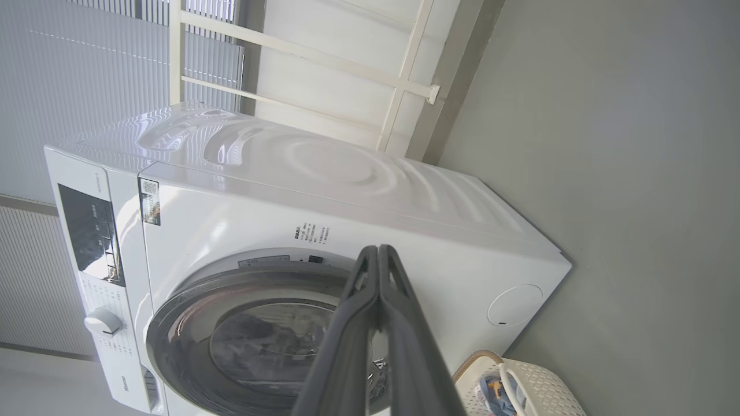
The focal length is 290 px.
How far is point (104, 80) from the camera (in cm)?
103.9
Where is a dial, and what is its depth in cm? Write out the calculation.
Position in the image: (102, 321)
Opposite edges: (91, 312), (113, 333)
Apparent size = sqrt((113 - 91)^2 + (333 - 312)^2) = 30 px
True size: about 4.8 cm
Distance from the camera = focal length * true size / apparent size = 290 * 4.8 / 30 = 46.4 cm
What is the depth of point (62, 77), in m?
1.010
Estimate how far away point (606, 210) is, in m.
0.466
